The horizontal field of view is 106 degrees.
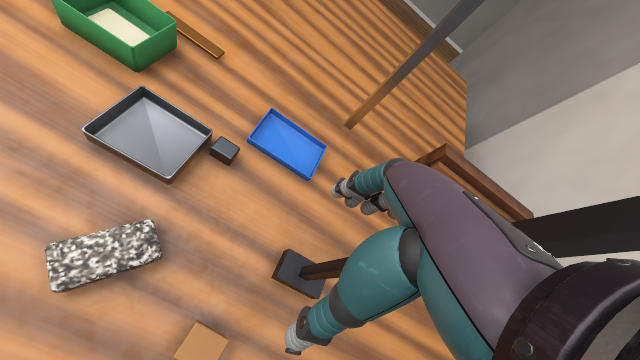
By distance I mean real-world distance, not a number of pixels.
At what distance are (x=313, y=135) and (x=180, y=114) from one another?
0.327 meters

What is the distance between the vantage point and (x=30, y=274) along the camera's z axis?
345mm

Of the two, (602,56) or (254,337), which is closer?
(254,337)

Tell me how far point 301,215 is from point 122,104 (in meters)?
0.419

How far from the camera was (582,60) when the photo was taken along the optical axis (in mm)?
1286

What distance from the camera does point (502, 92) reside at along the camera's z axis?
1.686m

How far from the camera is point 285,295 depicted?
493mm

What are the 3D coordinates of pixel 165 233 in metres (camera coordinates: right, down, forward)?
(-0.279, 0.097, 0.438)

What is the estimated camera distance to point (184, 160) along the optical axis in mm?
468

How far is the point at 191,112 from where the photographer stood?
547mm

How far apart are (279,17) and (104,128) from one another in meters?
0.635

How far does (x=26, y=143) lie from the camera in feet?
1.301

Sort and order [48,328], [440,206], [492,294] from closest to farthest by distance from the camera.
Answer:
[492,294] < [440,206] < [48,328]

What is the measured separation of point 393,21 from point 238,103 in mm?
1023

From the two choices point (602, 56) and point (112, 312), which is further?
point (602, 56)

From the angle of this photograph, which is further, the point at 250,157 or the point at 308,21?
the point at 308,21

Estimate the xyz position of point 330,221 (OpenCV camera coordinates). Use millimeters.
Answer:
(26, 104, 608)

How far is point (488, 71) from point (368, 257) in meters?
2.489

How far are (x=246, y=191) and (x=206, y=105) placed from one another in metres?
0.228

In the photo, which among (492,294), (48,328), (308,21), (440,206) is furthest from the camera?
(308,21)

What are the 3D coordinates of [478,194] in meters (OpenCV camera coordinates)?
(0.501, 0.046, 0.767)

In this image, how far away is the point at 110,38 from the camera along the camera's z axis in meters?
0.467

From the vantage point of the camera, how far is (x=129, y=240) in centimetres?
38.3
